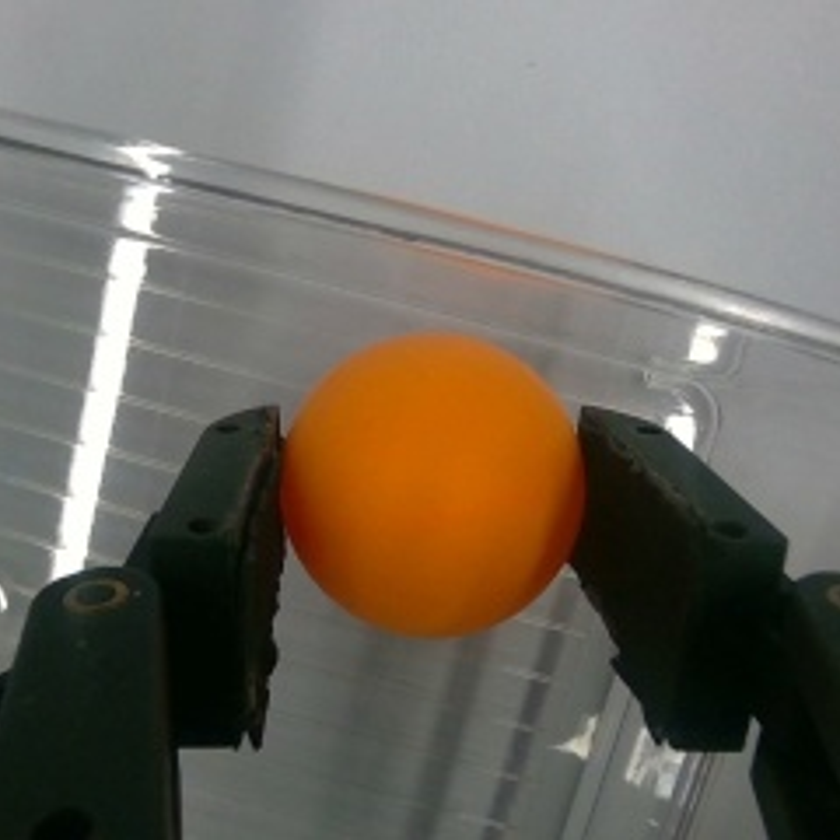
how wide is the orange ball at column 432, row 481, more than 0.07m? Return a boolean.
false
